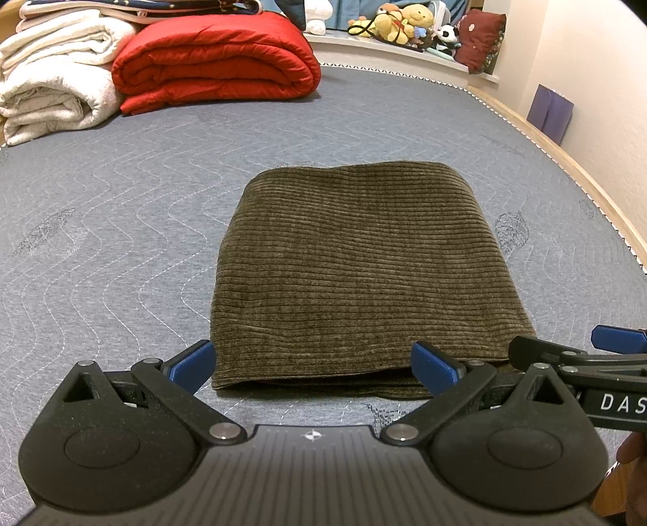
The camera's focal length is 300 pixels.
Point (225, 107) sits 69.9 centimetres from the camera.
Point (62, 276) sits 29.8 centimetres from the camera.
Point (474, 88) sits 116.4 centimetres from the camera.
